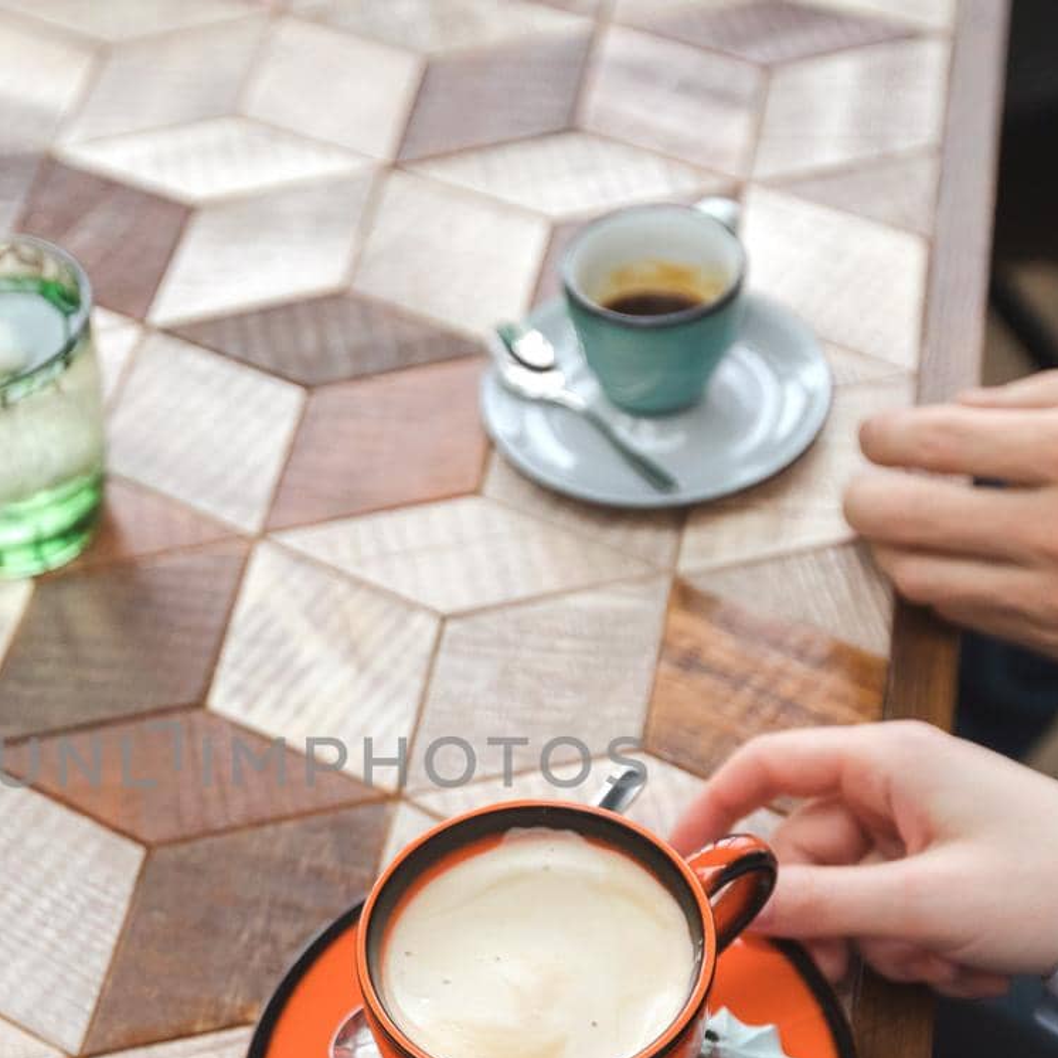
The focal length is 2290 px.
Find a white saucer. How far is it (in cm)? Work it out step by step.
Pixel: (686, 441)
Endpoints: (500, 445), (832, 390)
Size in the image = √((832 − 500)² + (445 − 390)²) = 337 px
Actual size ≈ 11.2 cm
Distance = focal length × actual size ÷ size in the image = 2290 × 11.2 ÷ 337 = 76.1 cm
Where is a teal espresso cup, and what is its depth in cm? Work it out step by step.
Pixel: (656, 299)
Endpoints: (633, 412), (677, 204)
Size in the image = √((677 − 633)² + (412 − 204)²) = 213 px
Actual size ≈ 7.1 cm
Distance = focal length × actual size ÷ size in the image = 2290 × 7.1 ÷ 213 = 76.3 cm
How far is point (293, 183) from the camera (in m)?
0.885
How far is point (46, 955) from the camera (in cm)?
66.5
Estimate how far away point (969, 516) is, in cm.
70.6
